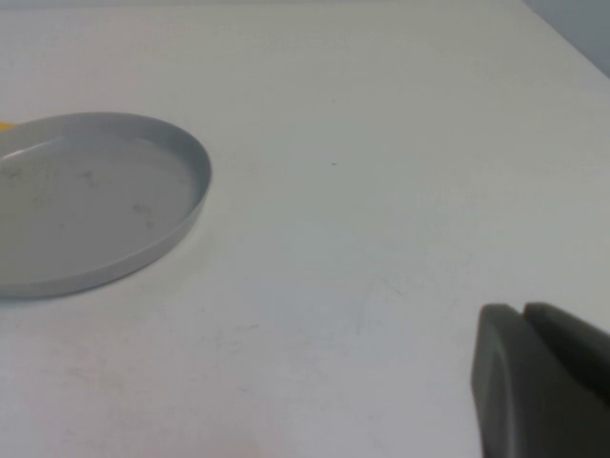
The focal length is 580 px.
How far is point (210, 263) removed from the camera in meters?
0.349

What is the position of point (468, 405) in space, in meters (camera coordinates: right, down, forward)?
(0.077, 0.077, 0.272)

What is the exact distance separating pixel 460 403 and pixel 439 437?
0.074 ft

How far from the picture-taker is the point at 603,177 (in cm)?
43.2

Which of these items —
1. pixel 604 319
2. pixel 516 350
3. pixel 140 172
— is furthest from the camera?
pixel 140 172

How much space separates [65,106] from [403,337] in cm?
37.4

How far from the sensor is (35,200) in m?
0.396

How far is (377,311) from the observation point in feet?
1.048

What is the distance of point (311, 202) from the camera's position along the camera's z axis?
15.80 inches

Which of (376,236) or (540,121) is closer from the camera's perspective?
(376,236)

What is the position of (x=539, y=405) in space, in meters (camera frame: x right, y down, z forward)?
(0.033, 0.023, 0.081)

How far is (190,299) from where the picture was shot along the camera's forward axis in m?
0.324

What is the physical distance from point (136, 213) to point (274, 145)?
13.2 centimetres

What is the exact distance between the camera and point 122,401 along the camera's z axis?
271mm

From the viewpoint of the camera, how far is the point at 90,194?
0.402 metres

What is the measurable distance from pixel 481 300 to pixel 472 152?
17.1cm

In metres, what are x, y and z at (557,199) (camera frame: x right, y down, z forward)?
(0.178, -0.029, 0.408)

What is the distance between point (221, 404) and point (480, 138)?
0.321 meters

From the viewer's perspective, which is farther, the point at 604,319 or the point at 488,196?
the point at 488,196

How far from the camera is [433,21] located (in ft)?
2.348

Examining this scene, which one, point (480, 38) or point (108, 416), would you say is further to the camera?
point (480, 38)

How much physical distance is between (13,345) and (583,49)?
26.62 inches

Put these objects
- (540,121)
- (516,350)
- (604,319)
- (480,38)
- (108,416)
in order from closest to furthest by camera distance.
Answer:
(516,350)
(108,416)
(604,319)
(540,121)
(480,38)
